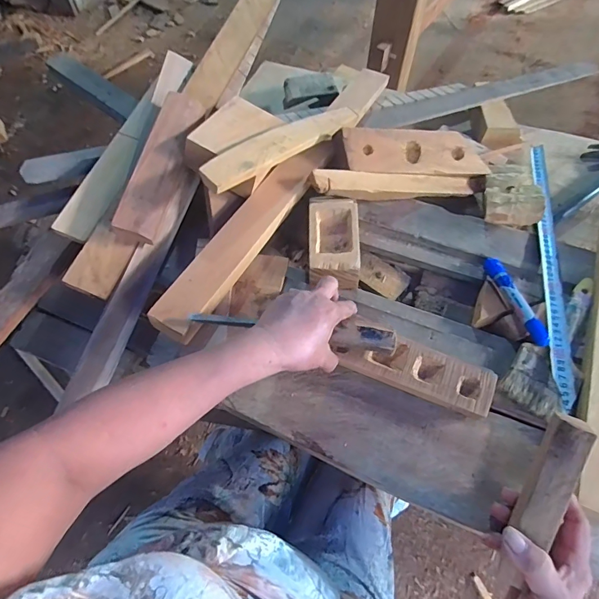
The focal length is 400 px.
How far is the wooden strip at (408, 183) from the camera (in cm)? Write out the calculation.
Endpoints: (310, 179), (483, 189)
Physical span ~ 25.0 cm
Span in the image = sqrt((483 - 310)**2 + (189 - 179)**2) = 173 px
Distance = focal length * physical span / span in the image = 400 * 25.0 / 173 = 57.8 cm
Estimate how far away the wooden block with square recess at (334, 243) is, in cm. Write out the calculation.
Endpoints: (340, 198), (340, 289)
Physical span ~ 12.1 cm
Span in the image = 289 - 198 = 91 px
Distance = focal length * physical span / span in the image = 400 * 12.1 / 91 = 53.2 cm
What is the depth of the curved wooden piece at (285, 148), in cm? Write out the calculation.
Endpoints: (203, 182), (350, 108)
Physical span ~ 22.4 cm
Span in the image = sqrt((350 - 203)**2 + (182 - 108)**2) = 165 px
Distance = focal length * physical span / span in the image = 400 * 22.4 / 165 = 54.3 cm
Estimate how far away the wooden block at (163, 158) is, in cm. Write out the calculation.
Endpoints: (193, 99), (133, 234)
Physical span ~ 19.6 cm
Span in the image = sqrt((193 - 133)**2 + (234 - 99)**2) = 148 px
Distance = focal length * physical span / span in the image = 400 * 19.6 / 148 = 53.0 cm
